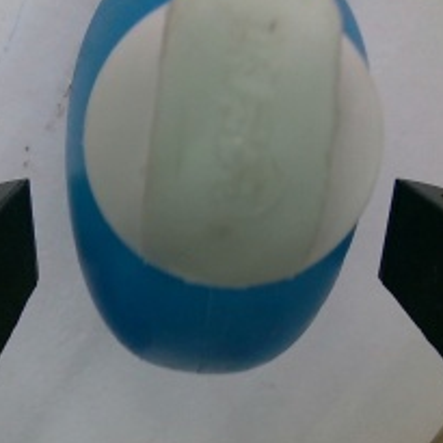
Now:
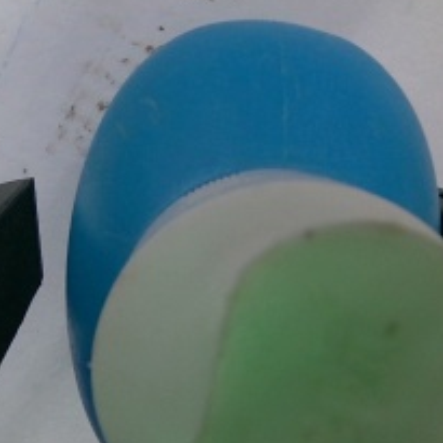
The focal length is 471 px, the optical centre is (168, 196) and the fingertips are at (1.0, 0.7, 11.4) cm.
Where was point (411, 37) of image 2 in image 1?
[382, 7]
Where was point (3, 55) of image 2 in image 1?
[3, 41]
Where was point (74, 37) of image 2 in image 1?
[69, 21]
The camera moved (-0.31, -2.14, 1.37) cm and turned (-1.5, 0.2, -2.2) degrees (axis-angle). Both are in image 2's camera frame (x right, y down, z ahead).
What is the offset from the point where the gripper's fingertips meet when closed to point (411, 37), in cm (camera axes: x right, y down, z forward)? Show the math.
In image 1: (382, 7)
Lens distortion: small
With the camera's turn undone = (382, 7) rotated by (1.5, -0.2, 2.2) degrees = (390, 1)
Disparity in y = 1 − 37 = -36 px
Pixels from centre = 1 − 196 = -195 px
Depth = (focal length × move down − pixels from centre × move ahead) / disparity = (471 × (-2.14) − (-195) × 1.37) / (-36) = (-1007.94 − (-267.15)) / (-36) = -740.79 / (-36) = 20.6 cm
Right of the camera = (x − centre x) × depth / focal length = (411 − 168) × 20.6 / 471 = 10.6 cm
Down from the camera = (y − centre y) × depth / focal length = (37 − 196) × 20.6 / 471 = -7.0 cm
From the fingertips = (right, down, depth) − fingertips = (10.6, -7.0, 20.6) − (1.0, 0.7, 11.4) = (9.6, -7.7, 9.2) cm
Would the fingertips close on that exact spot? no
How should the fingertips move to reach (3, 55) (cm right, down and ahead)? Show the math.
In image 1: (3, 41)
Lens distortion: small
With the camera's turn undone = (3, 41) rotated by (1.5, -0.2, 2.2) degrees = (6, 21)
Disparity in y = 21 − 55 = -34 px
Pixels from centre = 21 − 196 = -175 px
Depth = (focal length × move down − pixels from centre × move ahead) / disparity = (471 × (-2.14) − (-175) × 1.37) / (-34) = (-1007.94 − (-239.75)) / (-34) = -768.19 / (-34) = 22.6 cm
Right of the camera ≈ -8.0 cm
Down from the camera ≈ -6.9 cm
From the fingertips = (right, down, depth) − fingertips = (-8.0, -6.9, 22.6) − (1.0, 0.7, 11.4) = (-9.0, -7.6, 11.2) cm
Would the fingertips close on that exact spot? no
